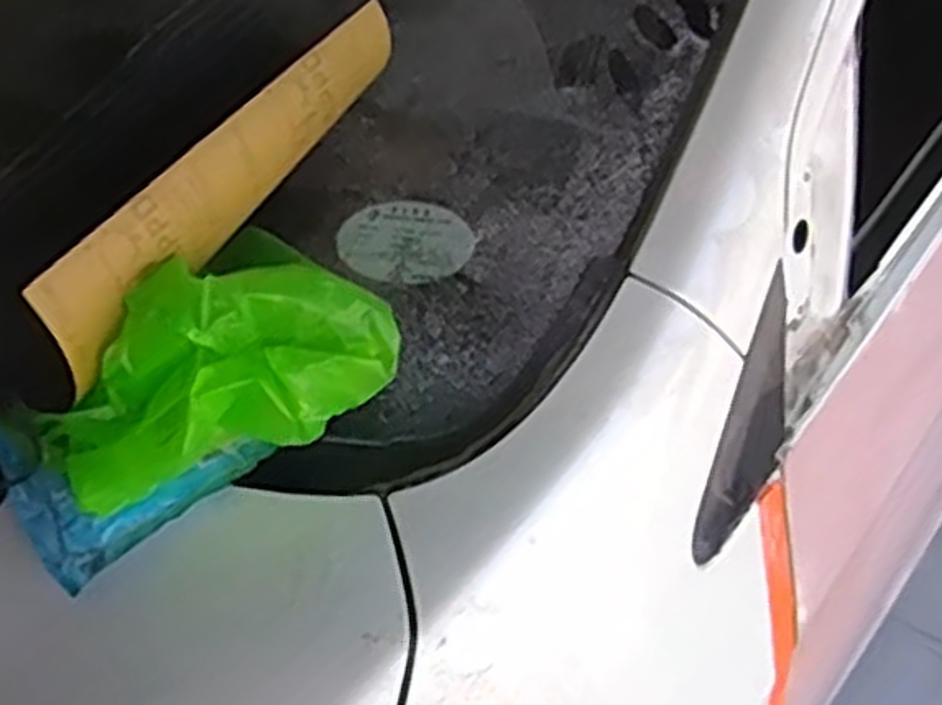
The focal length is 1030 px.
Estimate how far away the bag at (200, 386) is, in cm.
51.9
